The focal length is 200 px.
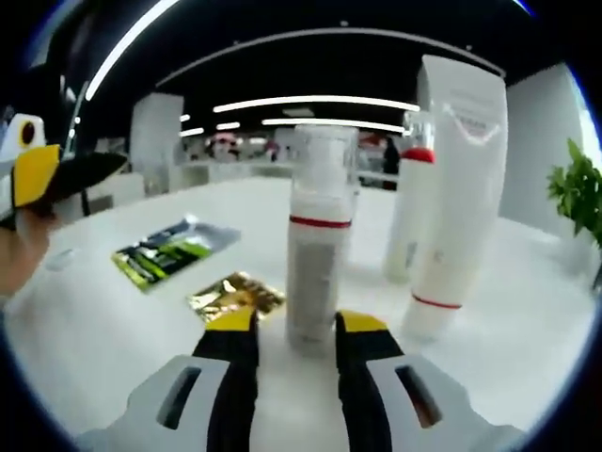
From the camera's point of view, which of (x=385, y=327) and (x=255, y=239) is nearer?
(x=385, y=327)

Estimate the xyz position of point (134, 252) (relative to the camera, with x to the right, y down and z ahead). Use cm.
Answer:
(-21.4, 3.6, 19.1)

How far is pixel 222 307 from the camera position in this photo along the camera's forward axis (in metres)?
0.140

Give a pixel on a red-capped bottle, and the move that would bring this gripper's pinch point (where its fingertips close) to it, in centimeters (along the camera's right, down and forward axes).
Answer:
(412, 217), offset (9.1, -6.3, 3.4)

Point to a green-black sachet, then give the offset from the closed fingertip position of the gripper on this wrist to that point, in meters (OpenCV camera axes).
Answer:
[174, 254], offset (-0.161, -0.020, 0.077)

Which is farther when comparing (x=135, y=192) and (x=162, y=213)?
(x=135, y=192)

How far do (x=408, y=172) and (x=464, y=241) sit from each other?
0.307 ft

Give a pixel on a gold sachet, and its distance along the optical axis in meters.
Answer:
[234,297], 0.154 meters

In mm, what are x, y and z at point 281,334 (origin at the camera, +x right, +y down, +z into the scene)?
(-12, 76, 123)

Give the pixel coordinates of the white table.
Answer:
(508, 377)

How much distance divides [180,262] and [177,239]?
6.9cm

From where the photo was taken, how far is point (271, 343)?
0.115 metres

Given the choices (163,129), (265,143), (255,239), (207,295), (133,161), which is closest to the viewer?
(207,295)

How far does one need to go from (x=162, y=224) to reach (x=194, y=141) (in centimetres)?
445.7

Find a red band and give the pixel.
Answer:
(320, 223)

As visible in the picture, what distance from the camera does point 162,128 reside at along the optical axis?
2921mm

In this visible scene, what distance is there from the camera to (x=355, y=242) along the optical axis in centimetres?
28.4

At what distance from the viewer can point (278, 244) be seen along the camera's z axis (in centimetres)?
26.3

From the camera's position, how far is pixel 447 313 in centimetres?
9.5

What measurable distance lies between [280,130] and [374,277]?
4.352m

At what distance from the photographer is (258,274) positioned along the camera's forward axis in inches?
7.55

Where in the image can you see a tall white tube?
(461, 188)

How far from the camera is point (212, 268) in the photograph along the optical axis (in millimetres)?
192
